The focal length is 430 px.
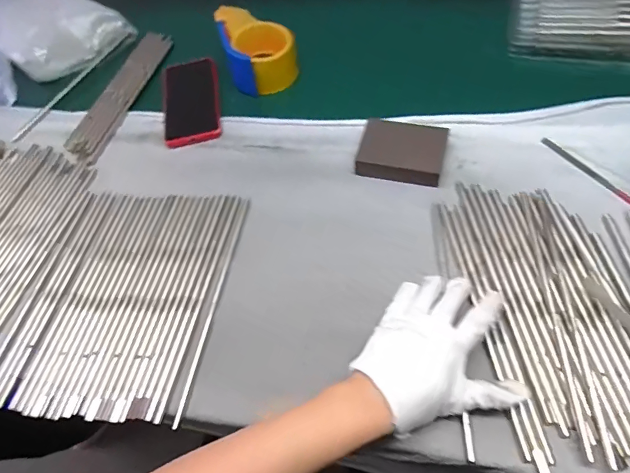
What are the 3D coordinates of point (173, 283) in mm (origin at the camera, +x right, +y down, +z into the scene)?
(-152, 51, 461)

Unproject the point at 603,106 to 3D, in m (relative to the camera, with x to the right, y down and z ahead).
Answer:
(0.340, -0.151, 0.520)

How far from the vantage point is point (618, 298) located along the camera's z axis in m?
0.391

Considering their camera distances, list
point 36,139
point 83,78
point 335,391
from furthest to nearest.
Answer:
point 83,78 > point 36,139 > point 335,391

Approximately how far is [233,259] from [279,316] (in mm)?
82

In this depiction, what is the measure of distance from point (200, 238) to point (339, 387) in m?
0.245

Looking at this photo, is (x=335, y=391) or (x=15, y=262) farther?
(x=15, y=262)

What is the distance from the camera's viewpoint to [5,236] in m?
0.519

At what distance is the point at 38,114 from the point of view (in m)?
0.636

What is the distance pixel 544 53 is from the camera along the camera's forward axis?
57.7cm

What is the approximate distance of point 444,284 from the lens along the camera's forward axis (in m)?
0.414

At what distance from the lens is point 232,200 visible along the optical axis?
1.690 ft

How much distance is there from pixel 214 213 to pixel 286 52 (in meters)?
0.246

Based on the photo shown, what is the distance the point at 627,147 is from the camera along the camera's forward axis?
19.06 inches

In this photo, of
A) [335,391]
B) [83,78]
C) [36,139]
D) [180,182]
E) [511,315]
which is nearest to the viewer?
[335,391]

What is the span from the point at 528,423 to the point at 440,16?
37.88 inches

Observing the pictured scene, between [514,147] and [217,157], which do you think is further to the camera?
[217,157]

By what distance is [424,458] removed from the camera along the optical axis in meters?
0.349

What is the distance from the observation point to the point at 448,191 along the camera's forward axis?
0.482m

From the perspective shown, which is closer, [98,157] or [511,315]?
[511,315]

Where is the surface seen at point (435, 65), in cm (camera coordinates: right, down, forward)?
(28.9, -40.9, 107.2)

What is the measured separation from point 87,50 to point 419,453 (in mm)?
743

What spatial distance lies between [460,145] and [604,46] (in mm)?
237
